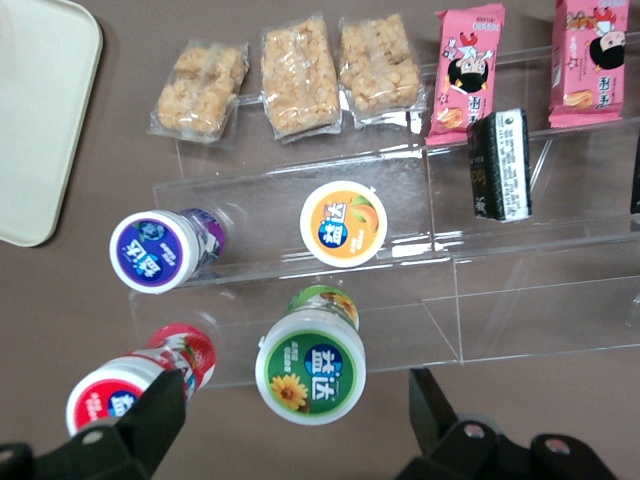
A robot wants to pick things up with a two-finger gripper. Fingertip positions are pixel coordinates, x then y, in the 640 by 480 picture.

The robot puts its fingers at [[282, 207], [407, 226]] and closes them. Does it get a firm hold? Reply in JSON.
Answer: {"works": true}

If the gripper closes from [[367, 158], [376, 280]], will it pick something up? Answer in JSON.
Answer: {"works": false, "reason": "blocked"}

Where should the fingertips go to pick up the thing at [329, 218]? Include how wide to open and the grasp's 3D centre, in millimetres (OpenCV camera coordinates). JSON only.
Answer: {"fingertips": [[291, 211], [397, 232]], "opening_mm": 76, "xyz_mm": [14, -13, 271]}

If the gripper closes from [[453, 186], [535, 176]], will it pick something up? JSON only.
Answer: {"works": true}

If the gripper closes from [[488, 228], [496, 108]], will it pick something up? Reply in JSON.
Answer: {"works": true}

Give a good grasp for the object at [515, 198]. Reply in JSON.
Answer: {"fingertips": [[489, 108], [500, 228]]}

